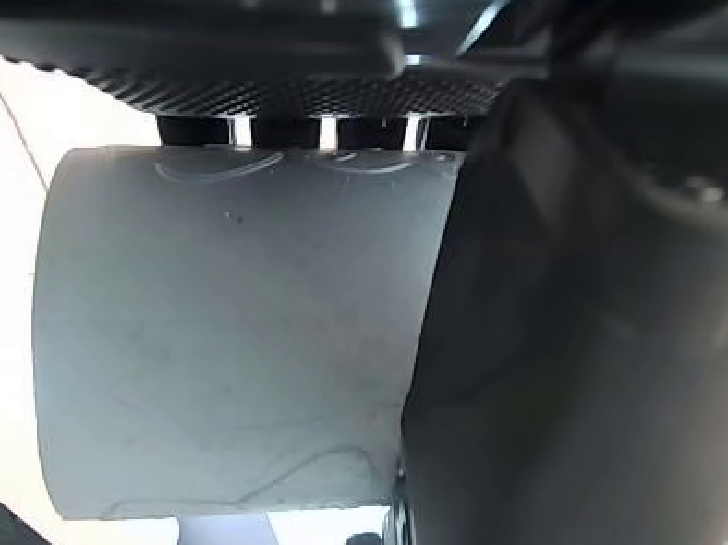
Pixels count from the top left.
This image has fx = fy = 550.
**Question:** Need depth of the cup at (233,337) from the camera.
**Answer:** 3.1 inches

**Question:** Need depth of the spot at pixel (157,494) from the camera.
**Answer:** 3.2 inches

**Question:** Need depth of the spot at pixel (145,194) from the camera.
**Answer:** 3.2 inches

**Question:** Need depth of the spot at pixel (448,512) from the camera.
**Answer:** 2.7 inches

